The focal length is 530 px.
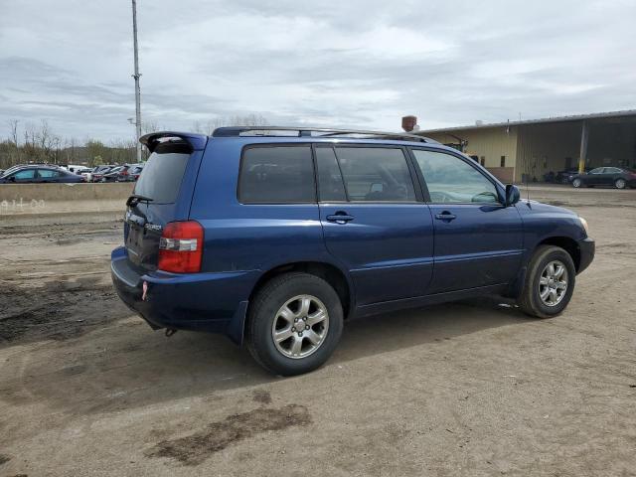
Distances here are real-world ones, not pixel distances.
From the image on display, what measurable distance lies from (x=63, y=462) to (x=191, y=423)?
2.45ft

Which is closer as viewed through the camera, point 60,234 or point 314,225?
point 314,225

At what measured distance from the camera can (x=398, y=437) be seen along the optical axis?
3145 mm

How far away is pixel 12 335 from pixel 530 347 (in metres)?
4.85

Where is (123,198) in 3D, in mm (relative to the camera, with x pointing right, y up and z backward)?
(-5762, 1194, -15633)

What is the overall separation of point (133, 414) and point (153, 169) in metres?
1.97

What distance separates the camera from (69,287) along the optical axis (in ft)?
22.7

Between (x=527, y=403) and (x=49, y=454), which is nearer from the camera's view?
(x=49, y=454)

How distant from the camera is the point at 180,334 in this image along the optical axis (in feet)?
16.9

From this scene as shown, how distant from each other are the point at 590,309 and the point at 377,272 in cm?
299

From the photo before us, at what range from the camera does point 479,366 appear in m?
4.23

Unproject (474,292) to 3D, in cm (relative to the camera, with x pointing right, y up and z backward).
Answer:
(149, -52, -503)

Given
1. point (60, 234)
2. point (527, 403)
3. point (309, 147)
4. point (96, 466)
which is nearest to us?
point (96, 466)

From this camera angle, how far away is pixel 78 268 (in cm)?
816

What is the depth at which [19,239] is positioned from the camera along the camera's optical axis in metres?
11.3

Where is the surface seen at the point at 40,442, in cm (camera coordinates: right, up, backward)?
(-165, -121, -312)

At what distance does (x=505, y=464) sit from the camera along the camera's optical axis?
2859 mm

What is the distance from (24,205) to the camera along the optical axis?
1379 cm

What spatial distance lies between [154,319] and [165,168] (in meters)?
1.21

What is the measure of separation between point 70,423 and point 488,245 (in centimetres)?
374

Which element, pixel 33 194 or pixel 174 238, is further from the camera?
pixel 33 194

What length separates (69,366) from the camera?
14.2 feet

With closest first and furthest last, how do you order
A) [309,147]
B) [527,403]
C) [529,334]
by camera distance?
[527,403], [309,147], [529,334]
